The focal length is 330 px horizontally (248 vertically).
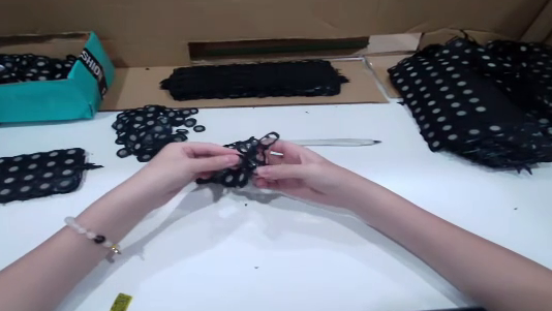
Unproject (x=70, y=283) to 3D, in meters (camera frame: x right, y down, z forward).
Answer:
(-0.182, 0.151, 0.282)

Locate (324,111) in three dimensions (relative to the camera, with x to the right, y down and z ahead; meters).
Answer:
(0.079, -0.097, 0.562)

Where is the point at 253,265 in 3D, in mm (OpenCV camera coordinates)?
(-24, 152, 344)

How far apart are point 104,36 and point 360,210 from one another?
598mm

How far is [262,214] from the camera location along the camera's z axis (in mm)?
392

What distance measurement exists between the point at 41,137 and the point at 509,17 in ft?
2.888

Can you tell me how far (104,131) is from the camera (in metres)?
0.503

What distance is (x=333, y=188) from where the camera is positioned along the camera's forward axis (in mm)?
351

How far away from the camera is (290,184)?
38.6cm

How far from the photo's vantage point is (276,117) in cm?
54.7

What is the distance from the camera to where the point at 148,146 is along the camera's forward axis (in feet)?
1.495

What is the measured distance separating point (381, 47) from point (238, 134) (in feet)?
1.487

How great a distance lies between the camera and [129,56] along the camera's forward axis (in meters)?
0.628

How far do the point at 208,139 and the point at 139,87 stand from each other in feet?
0.733

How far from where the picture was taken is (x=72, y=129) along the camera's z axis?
1.654ft

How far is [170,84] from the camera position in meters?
0.579

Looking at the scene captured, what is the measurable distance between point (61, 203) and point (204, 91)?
0.316m

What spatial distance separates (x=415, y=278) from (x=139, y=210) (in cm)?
28.1
